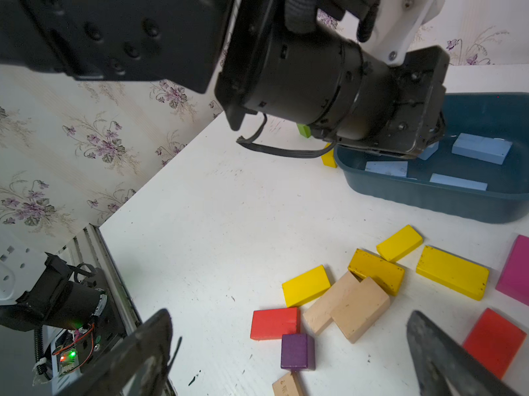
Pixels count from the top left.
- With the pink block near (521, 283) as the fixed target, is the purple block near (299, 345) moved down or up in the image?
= up
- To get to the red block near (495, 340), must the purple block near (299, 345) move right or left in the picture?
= right
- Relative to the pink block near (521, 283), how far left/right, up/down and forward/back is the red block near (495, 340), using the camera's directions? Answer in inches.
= left 1.6, down 1.6, back 0.7
